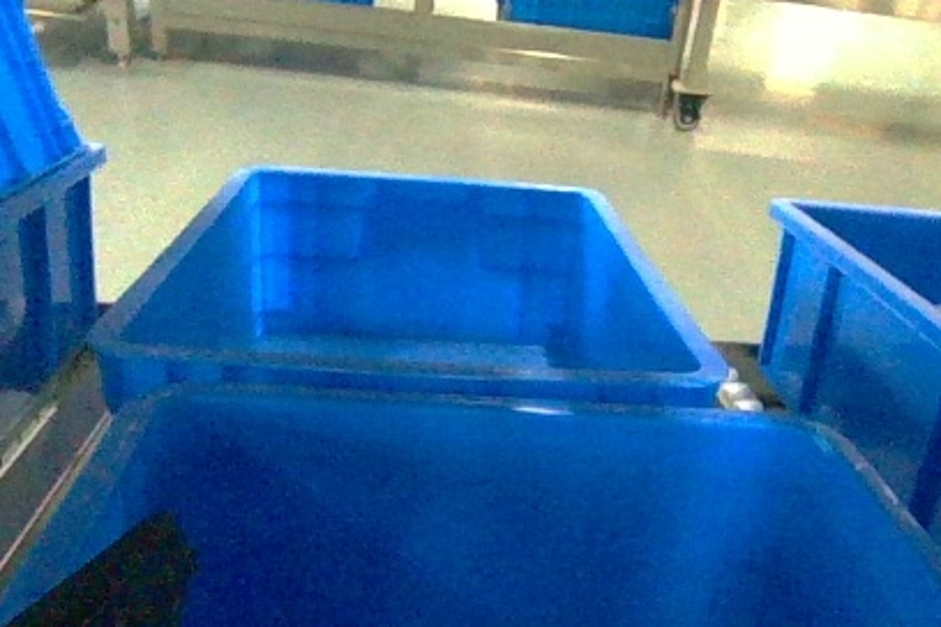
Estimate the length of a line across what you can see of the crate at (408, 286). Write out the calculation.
Actual size ≈ 32.9 cm
Endpoints: (130, 288), (667, 286)
Size in pixels = √((667 − 130)² + (288 − 286)²) = 537 px
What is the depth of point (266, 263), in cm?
84.7
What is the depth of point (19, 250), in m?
0.678
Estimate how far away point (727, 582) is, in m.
0.465
